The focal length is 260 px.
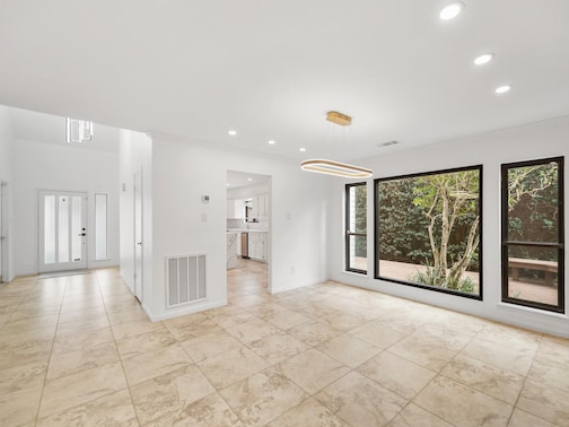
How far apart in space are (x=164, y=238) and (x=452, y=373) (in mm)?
3769

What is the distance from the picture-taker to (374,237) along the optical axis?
5.10m

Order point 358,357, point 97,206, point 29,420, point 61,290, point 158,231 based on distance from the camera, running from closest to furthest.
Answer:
point 29,420, point 358,357, point 158,231, point 61,290, point 97,206

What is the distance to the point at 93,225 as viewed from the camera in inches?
300

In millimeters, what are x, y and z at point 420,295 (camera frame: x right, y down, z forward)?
(2308, 1380, 4376)

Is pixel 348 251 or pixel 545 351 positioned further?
pixel 348 251

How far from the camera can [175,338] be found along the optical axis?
127 inches

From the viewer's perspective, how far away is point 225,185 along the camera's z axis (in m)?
4.42

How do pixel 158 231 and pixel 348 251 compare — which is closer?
pixel 158 231

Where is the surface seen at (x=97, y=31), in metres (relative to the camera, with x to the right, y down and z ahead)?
(-1.19, -1.17, 1.75)

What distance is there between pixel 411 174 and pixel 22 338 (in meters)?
5.88

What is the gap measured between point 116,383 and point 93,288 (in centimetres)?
391

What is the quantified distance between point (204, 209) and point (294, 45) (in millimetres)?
2961

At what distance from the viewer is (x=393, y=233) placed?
7580 mm

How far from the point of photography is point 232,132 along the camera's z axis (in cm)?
376

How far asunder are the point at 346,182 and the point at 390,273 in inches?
95.3

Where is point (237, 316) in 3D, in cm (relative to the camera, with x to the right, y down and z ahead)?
(-67, 150, 389)

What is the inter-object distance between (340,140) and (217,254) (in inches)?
106

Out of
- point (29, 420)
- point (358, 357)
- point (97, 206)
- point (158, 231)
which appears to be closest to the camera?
point (29, 420)

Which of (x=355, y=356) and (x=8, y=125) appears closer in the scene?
(x=355, y=356)

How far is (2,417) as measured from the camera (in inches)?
79.1

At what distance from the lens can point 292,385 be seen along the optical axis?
228 centimetres

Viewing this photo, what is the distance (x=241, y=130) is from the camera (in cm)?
366
